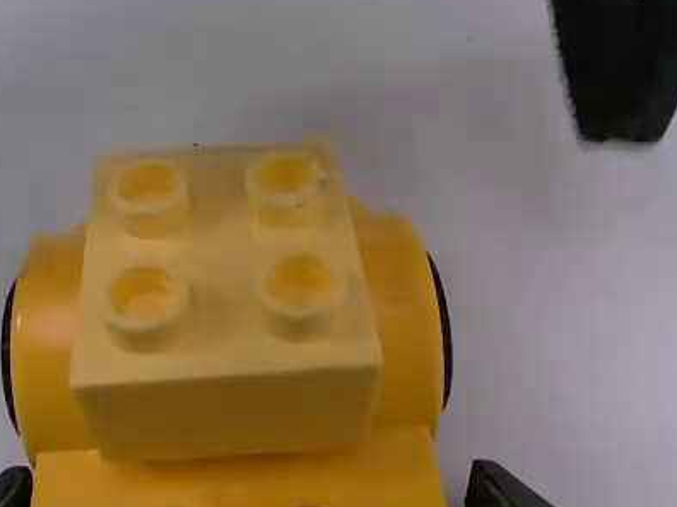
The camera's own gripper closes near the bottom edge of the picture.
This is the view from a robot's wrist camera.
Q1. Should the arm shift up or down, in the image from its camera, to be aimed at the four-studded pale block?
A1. up

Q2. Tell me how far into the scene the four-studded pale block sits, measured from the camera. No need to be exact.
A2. 8 cm

